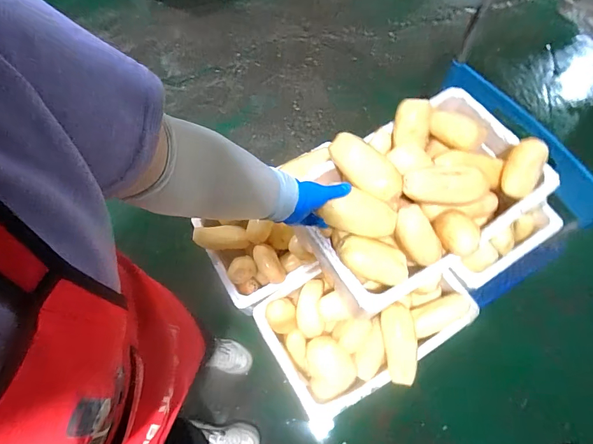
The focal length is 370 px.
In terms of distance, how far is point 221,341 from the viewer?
121.7 centimetres

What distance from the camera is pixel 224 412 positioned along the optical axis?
1189 millimetres

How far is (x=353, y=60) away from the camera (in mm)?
1667

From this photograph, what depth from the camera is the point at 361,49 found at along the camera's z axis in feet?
5.499

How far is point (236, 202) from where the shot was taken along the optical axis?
0.437 m

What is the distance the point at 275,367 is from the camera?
1207mm

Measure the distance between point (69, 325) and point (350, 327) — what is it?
757 millimetres

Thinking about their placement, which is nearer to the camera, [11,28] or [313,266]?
[11,28]

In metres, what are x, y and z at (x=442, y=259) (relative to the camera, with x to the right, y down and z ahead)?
(0.275, 0.070, 0.710)

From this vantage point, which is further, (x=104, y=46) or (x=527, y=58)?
(x=527, y=58)

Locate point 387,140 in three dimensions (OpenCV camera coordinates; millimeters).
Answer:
(190, -171, 789)

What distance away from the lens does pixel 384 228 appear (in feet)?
2.257

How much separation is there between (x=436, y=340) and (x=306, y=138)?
3.116ft

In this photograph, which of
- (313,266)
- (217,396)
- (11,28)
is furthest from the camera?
(217,396)

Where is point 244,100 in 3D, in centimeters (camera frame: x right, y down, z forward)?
(-23.9, -55.5, 168.3)

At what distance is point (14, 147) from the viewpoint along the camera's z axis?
0.187 metres

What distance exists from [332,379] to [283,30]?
1.530 m

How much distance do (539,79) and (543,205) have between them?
36.48 inches

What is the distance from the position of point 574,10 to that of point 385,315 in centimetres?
187.1

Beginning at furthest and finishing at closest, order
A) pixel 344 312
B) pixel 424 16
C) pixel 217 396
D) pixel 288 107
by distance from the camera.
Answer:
1. pixel 424 16
2. pixel 288 107
3. pixel 217 396
4. pixel 344 312

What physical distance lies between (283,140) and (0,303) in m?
1.424

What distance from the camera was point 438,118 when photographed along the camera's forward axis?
0.802 meters

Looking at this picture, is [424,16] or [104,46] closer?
[104,46]
